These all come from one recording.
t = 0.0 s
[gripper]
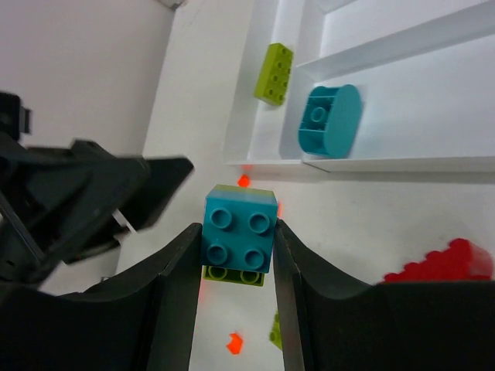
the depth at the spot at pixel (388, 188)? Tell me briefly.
Maybe 9.7 in.
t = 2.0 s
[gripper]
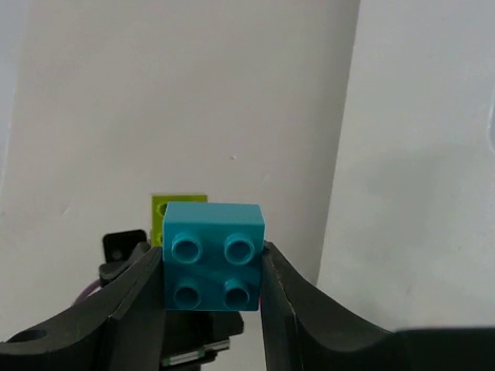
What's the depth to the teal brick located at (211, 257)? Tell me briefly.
5.1 in from the camera.
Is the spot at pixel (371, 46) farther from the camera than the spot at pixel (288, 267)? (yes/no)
Yes
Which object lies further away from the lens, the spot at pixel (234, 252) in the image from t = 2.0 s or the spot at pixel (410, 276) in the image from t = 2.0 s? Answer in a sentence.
The spot at pixel (410, 276) in the image from t = 2.0 s is farther.
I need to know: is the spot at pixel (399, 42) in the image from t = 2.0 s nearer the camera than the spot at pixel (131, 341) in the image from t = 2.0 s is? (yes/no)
No
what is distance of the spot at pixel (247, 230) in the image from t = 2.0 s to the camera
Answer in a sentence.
The spot at pixel (247, 230) in the image from t = 2.0 s sits about 5.1 in away.
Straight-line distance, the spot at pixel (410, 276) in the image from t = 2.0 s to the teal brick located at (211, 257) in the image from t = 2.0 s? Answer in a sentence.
It's about 13.1 in.
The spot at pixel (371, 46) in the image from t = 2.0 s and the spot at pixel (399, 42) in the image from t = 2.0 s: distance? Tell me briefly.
Somewhere around 3.9 in.
